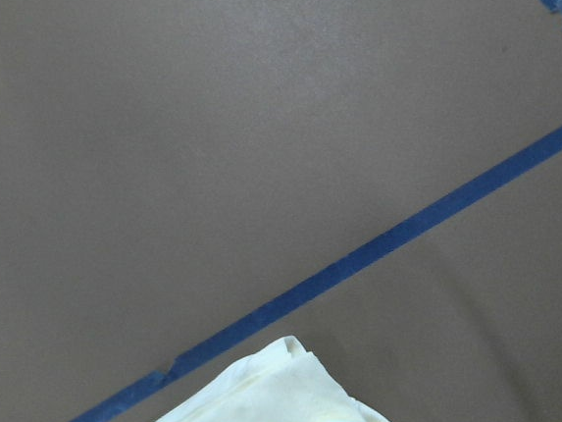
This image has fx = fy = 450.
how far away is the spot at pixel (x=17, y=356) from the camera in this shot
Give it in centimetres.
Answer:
I'd estimate 24.3 centimetres.
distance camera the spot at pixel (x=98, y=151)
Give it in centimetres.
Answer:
Depth: 25.0 centimetres.
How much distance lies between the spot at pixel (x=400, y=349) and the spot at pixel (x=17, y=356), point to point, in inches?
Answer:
They're about 7.9 inches apart.
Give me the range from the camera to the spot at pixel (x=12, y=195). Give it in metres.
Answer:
Maybe 0.254 metres.
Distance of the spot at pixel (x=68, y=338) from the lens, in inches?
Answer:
That's 9.5 inches.
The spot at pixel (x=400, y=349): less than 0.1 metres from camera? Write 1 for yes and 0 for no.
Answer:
0
